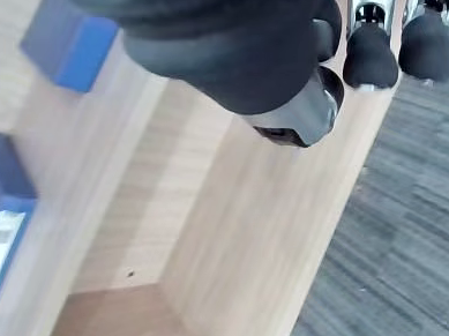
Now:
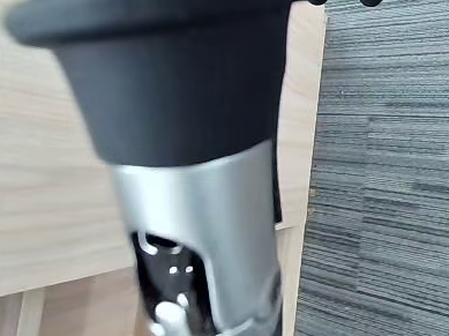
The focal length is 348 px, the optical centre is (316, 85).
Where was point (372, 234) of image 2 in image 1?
[409, 232]
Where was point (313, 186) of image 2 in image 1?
[366, 165]
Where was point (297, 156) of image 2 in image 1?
[358, 131]
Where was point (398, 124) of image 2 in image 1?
out of view
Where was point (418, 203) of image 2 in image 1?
out of view
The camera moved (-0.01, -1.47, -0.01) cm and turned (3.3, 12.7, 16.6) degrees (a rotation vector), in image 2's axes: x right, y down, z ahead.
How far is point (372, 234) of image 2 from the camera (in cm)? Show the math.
Match in image 1: (409, 232)
Lens distortion: small
With the camera's turn undone = (409, 232) rotated by (-3.3, -12.7, -16.6) degrees = (372, 227)
Parallax in y = 227 − 234 = -7 px, too small to triangulate
Depth ≈ 62.9 cm
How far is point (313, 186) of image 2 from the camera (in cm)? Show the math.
Match in image 1: (366, 165)
Lens distortion: small
With the camera's turn undone = (366, 165) rotated by (-3.3, -12.7, -16.6) degrees = (313, 178)
Parallax in y = 178 − 186 = -8 px, too small to triangulate
Depth ≈ 70.4 cm
